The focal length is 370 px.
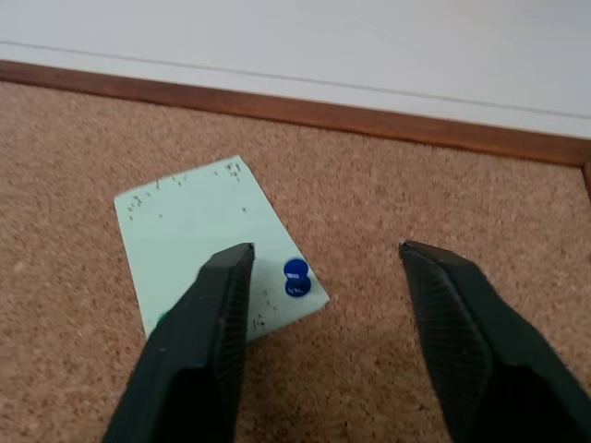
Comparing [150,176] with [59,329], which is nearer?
[59,329]

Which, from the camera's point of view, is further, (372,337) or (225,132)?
(225,132)

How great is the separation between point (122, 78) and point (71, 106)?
0.03m

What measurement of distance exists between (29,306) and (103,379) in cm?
3.7

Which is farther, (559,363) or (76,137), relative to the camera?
(76,137)

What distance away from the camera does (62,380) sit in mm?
94

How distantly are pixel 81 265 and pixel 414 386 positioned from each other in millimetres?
108

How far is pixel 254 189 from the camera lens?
139 millimetres

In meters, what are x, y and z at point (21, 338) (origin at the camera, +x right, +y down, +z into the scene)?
(-0.077, 0.034, 0.102)

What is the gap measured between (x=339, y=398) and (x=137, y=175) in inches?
4.46

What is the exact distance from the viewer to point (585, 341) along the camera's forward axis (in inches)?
3.77

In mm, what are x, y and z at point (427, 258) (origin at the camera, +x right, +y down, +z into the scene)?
(35, 10, 93)

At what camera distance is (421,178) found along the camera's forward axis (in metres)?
0.14

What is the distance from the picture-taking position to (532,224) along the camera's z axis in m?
0.12

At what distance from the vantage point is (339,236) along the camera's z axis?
0.403ft

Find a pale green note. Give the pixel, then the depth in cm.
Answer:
(208, 244), 12.3 cm

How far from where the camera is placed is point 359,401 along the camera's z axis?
89mm

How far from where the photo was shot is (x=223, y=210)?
13.2 centimetres

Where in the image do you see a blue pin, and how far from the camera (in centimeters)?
(295, 278), 10.6 centimeters
